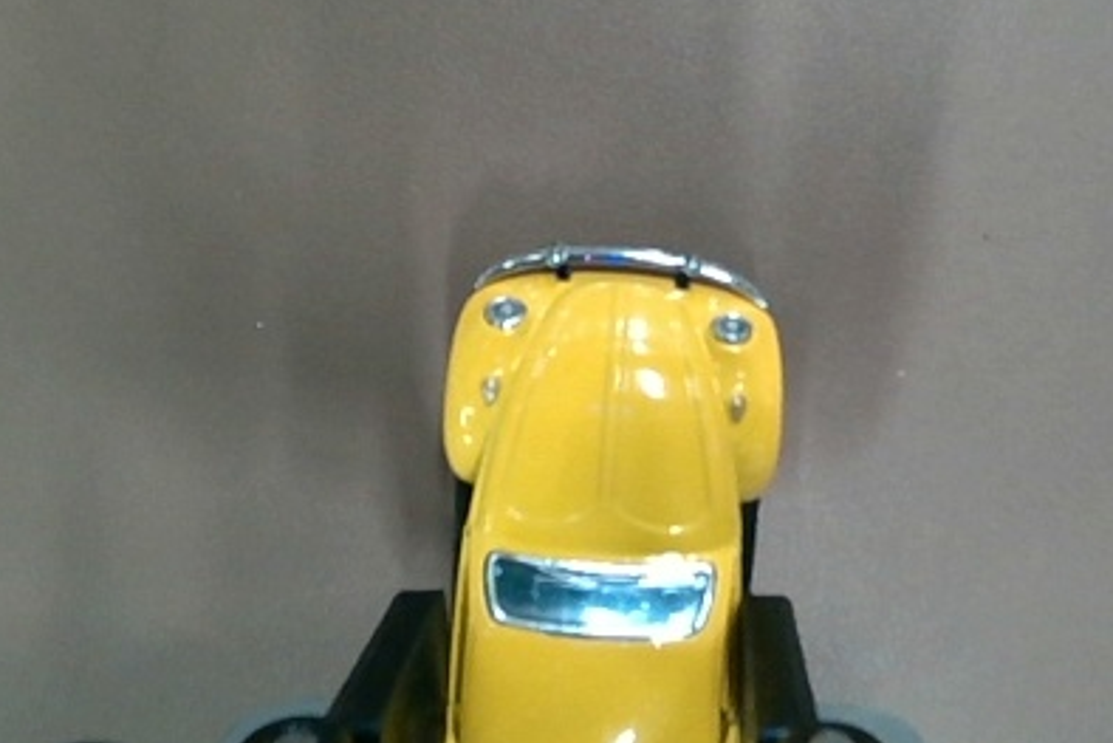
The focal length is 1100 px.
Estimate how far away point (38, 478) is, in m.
0.17
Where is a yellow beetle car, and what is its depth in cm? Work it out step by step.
Location: (617, 374)
Endpoints: (455, 586), (740, 592)
Span in pixels = sqrt((740 - 455)**2 + (592 - 586)**2) = 285 px
Real span ~ 3.8 cm
Depth = focal length * real span / span in pixels = 1100 * 3.8 / 285 = 14.7 cm
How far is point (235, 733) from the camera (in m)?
0.16
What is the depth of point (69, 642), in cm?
17.3
